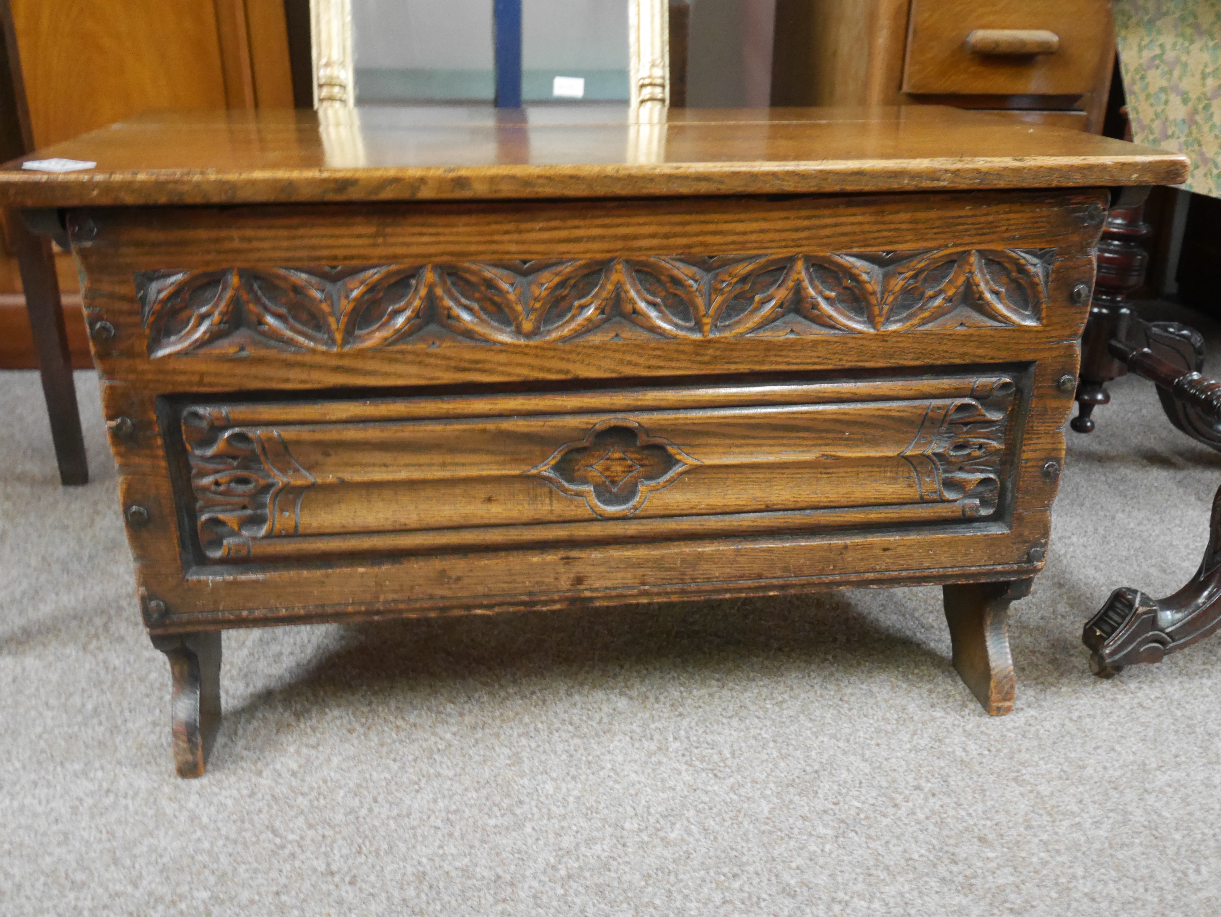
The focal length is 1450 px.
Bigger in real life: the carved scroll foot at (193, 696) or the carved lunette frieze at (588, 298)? Larger one: the carved lunette frieze.
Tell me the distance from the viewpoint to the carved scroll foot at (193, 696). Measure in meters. Estimated at 1.10 m.
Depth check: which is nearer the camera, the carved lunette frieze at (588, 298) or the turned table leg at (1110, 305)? The carved lunette frieze, by the look of it.
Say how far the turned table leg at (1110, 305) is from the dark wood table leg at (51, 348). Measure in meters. Straight line: 1.17 m.
